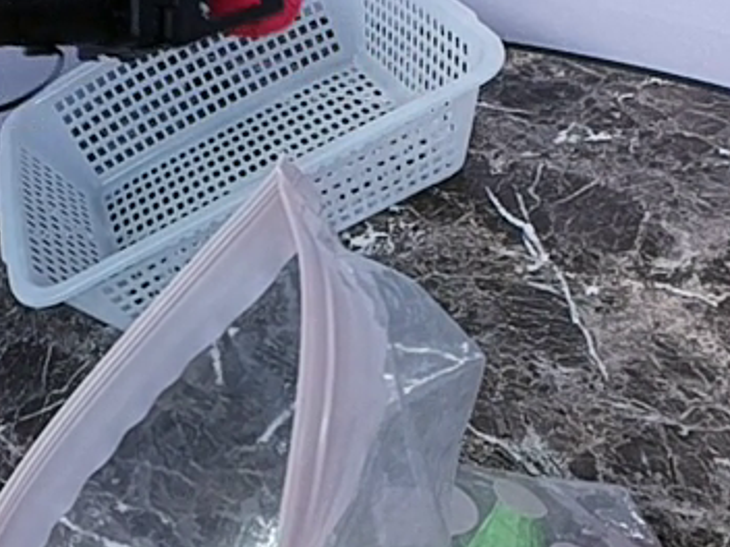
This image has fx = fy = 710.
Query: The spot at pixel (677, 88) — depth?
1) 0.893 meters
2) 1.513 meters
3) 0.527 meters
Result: 3) 0.527 meters
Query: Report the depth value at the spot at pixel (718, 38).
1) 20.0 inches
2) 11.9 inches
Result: 1) 20.0 inches
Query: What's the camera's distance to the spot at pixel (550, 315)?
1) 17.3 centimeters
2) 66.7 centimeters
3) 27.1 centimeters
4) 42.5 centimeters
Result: 4) 42.5 centimeters
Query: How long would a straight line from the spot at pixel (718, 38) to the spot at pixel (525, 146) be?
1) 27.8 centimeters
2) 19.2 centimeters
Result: 2) 19.2 centimeters
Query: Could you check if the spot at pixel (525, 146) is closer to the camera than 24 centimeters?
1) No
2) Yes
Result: 1) No
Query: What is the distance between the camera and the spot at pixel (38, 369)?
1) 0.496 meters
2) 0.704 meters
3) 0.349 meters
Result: 1) 0.496 meters
